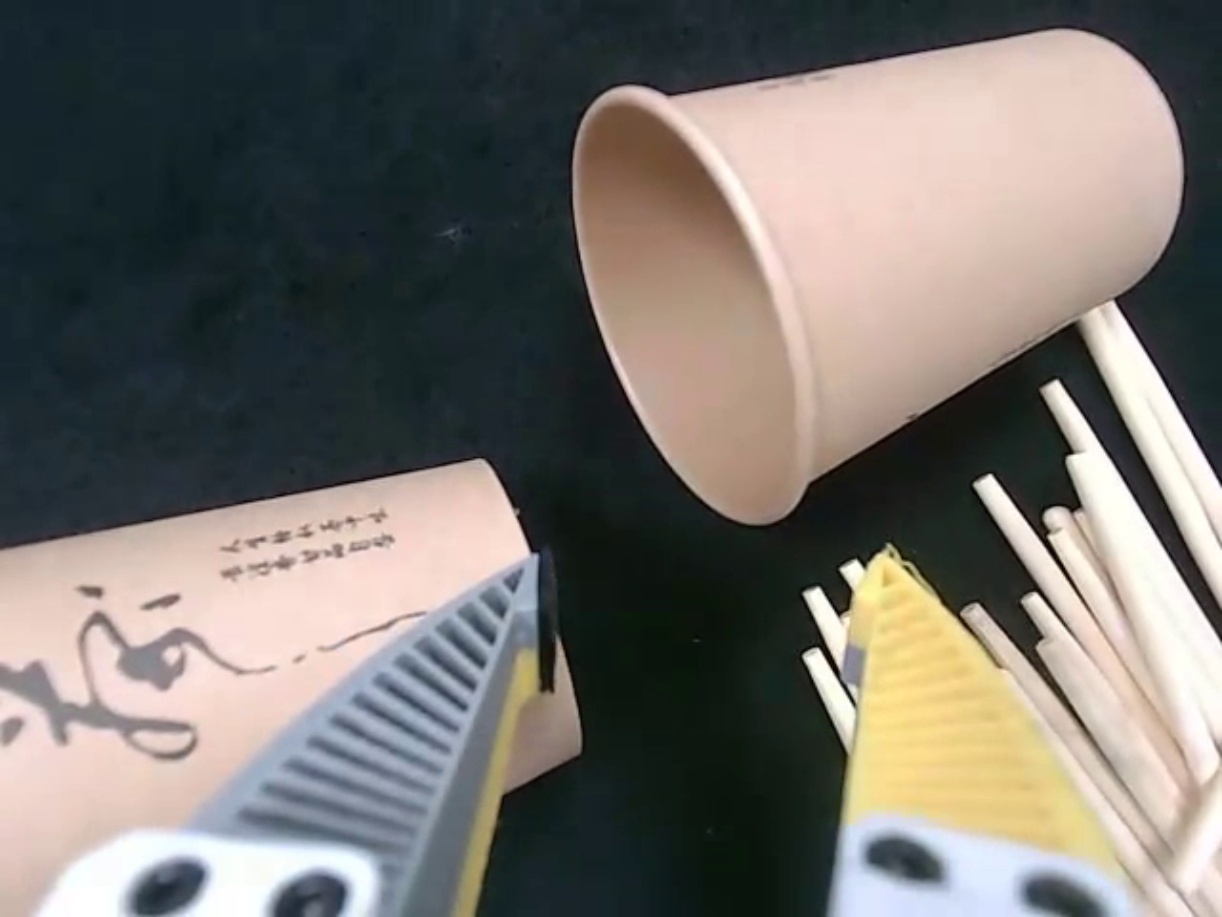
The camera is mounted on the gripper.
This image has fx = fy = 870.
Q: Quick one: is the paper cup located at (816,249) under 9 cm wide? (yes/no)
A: yes
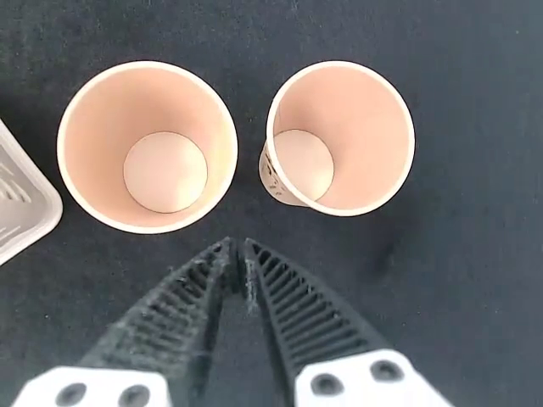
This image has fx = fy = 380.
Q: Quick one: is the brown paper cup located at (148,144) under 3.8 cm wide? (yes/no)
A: no
